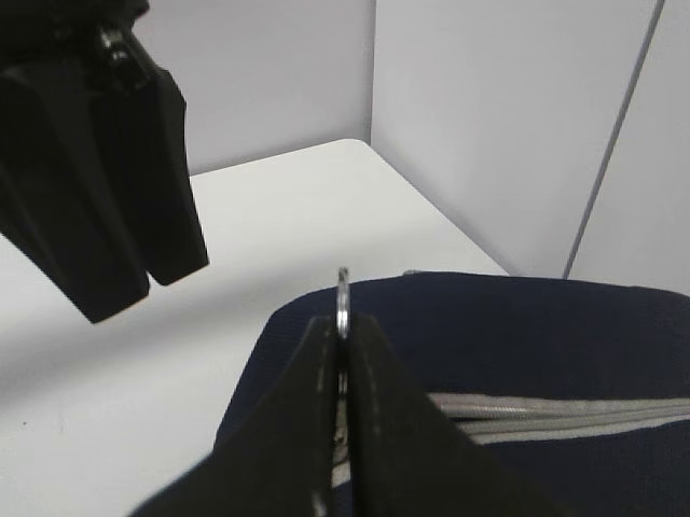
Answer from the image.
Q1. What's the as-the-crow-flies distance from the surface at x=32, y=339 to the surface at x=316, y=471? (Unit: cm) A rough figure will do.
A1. Somewhere around 54cm.

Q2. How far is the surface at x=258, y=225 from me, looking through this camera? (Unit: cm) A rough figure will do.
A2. Looks like 65cm.

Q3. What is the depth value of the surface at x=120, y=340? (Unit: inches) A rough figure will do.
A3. Roughly 20in.

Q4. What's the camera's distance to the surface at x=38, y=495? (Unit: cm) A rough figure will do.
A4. I'd say 39cm.

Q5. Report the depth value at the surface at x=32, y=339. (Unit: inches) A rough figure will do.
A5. Around 20in.

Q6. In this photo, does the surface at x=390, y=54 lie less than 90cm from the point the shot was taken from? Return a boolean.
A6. true

